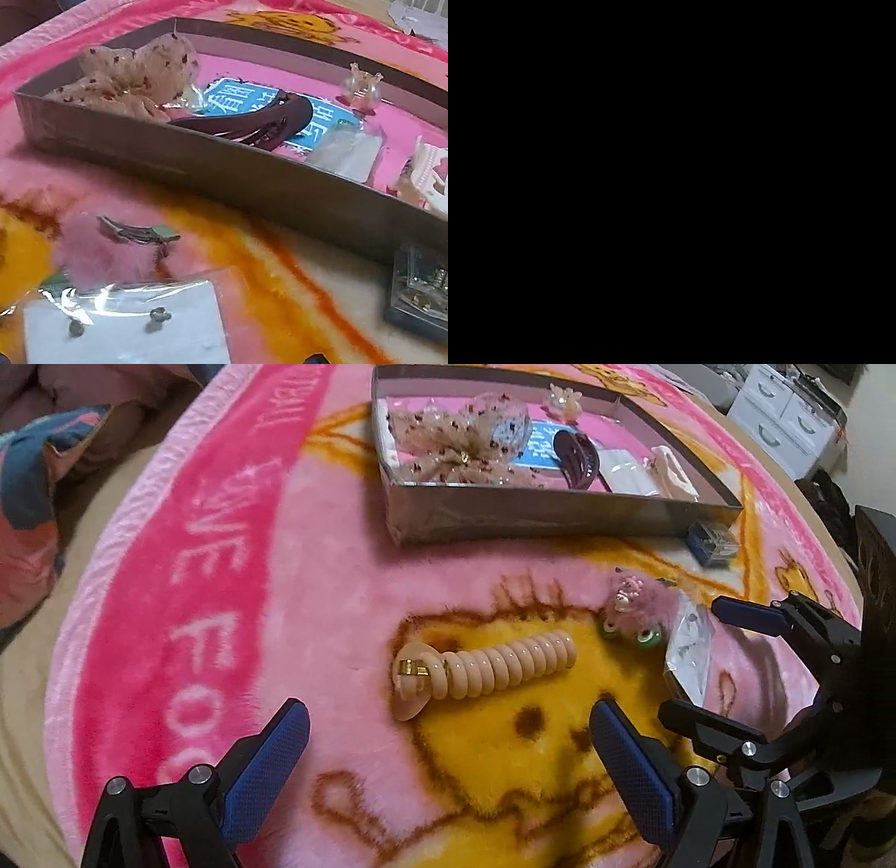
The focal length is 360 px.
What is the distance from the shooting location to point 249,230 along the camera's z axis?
0.17 metres

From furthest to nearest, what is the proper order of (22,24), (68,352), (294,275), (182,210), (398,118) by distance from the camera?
(22,24), (398,118), (182,210), (294,275), (68,352)

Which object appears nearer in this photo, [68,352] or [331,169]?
[68,352]

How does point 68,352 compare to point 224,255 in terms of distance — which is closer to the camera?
point 68,352

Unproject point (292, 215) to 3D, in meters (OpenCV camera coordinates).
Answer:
(0.032, 0.014, 0.164)

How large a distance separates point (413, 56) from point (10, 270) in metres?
0.62

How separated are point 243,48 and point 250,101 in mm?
115

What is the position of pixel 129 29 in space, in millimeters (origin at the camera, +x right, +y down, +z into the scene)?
(-115, -212, 442)

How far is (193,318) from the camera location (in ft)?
0.35

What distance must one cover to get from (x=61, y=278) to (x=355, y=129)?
0.22 metres

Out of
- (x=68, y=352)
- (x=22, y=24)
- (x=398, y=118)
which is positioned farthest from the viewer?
(x=22, y=24)

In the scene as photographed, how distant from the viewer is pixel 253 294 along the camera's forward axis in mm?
136

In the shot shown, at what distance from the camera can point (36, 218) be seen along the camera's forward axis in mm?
155

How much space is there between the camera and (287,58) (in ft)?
1.12

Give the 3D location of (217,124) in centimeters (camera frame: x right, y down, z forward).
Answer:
(-0.3, -2.9, 18.0)

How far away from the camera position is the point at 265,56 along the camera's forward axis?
0.35m

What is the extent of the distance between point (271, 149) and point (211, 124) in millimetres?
52

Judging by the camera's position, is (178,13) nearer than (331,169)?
No

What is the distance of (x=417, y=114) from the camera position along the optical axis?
313 millimetres

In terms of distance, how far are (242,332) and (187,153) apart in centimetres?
8.4

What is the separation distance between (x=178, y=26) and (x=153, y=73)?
0.19m

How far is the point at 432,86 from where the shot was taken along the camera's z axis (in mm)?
299

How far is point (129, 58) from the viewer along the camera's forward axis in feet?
0.70
